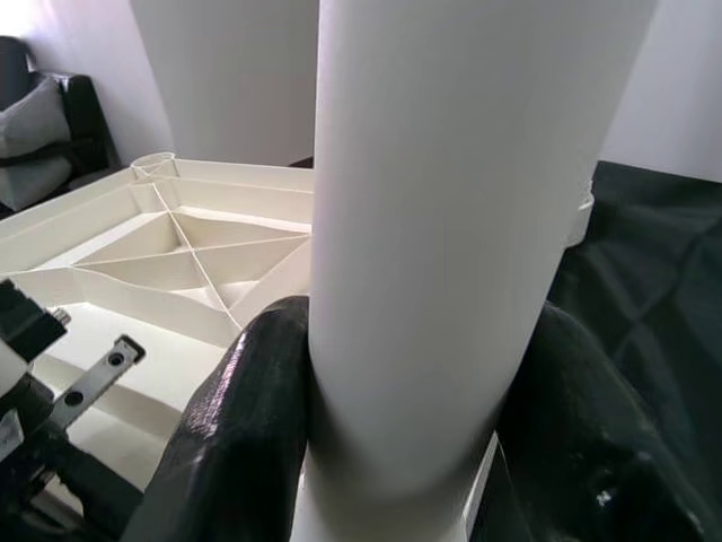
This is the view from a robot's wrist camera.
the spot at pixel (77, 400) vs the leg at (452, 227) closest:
the leg at (452, 227)
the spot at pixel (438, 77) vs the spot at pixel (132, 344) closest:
the spot at pixel (438, 77)
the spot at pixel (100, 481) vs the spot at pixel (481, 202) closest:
the spot at pixel (481, 202)
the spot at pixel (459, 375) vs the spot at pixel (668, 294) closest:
the spot at pixel (459, 375)
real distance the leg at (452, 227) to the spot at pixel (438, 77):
17 mm
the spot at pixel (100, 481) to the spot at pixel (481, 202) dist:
183 mm
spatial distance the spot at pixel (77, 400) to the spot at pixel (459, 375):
161 mm
